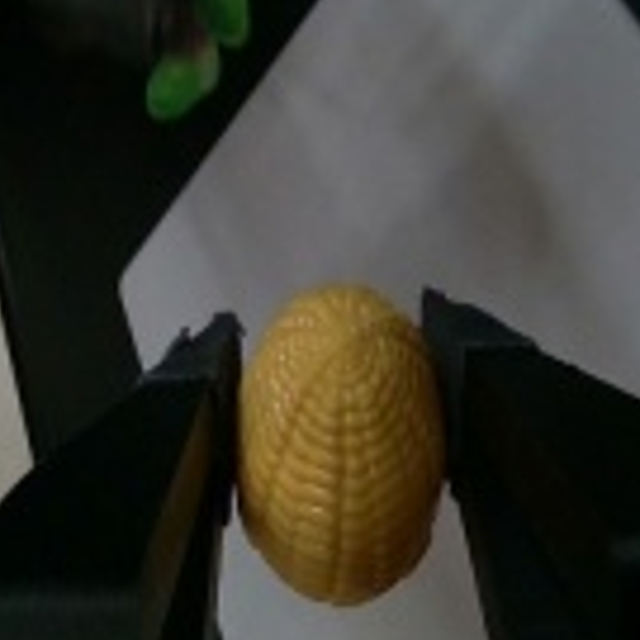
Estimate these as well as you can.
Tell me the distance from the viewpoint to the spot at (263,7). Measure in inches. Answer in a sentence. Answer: The distance from the camera to the spot at (263,7) is 14 inches.
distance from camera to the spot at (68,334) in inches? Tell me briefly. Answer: The camera depth at the spot at (68,334) is 17 inches.
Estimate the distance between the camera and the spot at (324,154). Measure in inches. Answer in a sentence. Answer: The range from the camera to the spot at (324,154) is 12 inches.
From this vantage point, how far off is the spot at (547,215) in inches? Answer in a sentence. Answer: The distance between the lens and the spot at (547,215) is 10 inches.
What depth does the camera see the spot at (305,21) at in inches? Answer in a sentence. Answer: The distance from the camera to the spot at (305,21) comes out to 13 inches.
